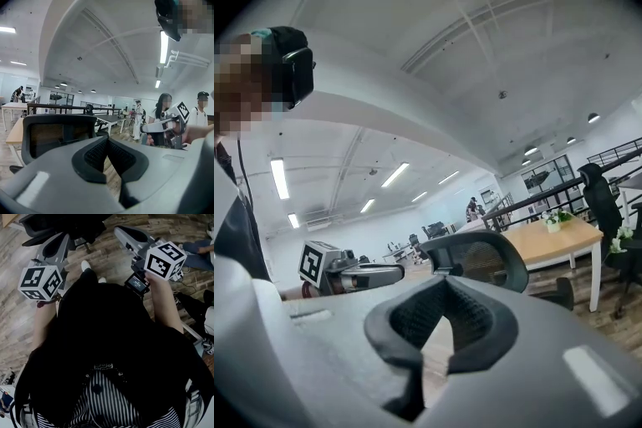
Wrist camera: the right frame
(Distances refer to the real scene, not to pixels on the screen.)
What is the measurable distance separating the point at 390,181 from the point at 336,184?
1.689 meters

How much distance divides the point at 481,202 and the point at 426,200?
2885 millimetres

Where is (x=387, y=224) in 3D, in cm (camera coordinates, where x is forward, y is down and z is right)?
(680.1, 56.4, -220.9)

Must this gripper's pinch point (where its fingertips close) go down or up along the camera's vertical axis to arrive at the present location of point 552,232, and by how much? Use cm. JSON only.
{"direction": "down", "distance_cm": 10.2}

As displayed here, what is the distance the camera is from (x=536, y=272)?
4.302 feet

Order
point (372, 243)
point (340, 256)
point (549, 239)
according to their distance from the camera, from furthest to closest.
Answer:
point (372, 243)
point (549, 239)
point (340, 256)

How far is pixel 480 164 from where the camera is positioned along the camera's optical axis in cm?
312.5

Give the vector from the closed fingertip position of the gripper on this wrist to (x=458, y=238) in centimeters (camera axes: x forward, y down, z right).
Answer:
(18.7, 0.7, 6.5)

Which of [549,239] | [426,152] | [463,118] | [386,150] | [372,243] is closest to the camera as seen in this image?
[549,239]

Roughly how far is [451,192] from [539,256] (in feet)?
19.200

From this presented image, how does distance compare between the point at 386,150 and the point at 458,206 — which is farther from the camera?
the point at 458,206

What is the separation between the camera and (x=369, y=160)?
3.559 metres

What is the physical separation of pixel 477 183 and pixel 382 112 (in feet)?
18.747

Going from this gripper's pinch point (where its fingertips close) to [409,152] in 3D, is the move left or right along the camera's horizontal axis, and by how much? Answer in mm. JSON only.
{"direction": "left", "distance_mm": 644}

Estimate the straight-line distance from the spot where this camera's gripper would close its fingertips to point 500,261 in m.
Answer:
0.229

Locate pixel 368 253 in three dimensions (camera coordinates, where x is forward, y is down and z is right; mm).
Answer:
(5768, 1890, -2902)

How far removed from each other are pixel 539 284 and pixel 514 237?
2.640ft

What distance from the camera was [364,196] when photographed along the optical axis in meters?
5.777

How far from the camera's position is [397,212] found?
7159 millimetres

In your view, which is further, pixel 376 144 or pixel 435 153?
pixel 435 153

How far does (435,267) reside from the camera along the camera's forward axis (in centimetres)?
44.8

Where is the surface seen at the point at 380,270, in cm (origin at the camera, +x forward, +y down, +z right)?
(20.4, 9.6, -8.3)

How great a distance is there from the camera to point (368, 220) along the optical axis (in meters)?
6.316

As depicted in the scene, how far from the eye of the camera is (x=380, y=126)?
0.951m

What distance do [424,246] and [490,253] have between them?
20.8cm

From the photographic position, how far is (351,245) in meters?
5.422

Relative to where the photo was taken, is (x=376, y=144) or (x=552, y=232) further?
(x=376, y=144)
